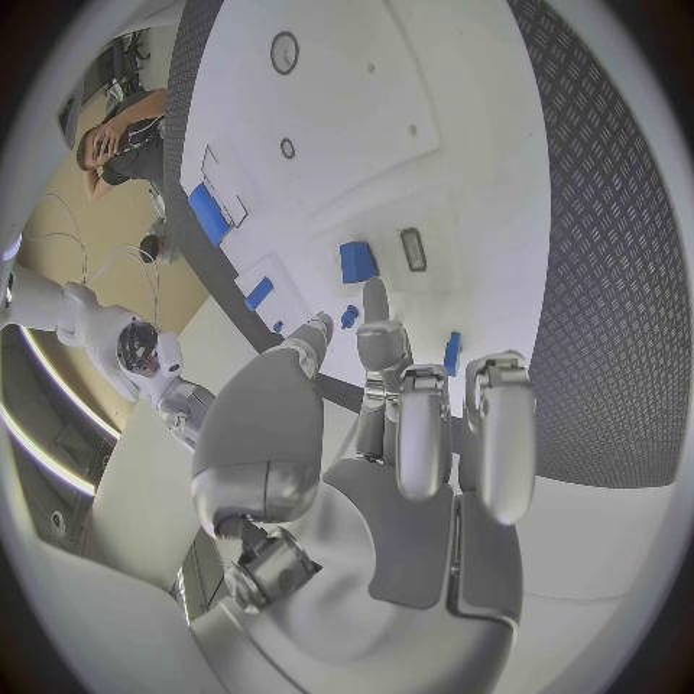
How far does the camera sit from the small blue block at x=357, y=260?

Depth: 12.3 centimetres.

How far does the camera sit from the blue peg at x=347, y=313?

Depth: 19.3 centimetres.

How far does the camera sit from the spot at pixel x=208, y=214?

Depth: 17.5 centimetres.

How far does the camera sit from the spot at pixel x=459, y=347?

Depth: 14.1 centimetres.

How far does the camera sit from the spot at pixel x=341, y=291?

Depth: 18.0 centimetres.

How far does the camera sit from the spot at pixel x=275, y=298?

Depth: 25.0 centimetres.

